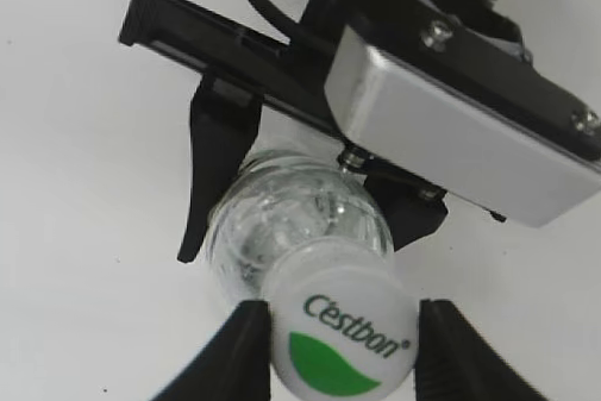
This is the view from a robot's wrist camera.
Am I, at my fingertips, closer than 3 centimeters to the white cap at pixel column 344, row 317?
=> yep
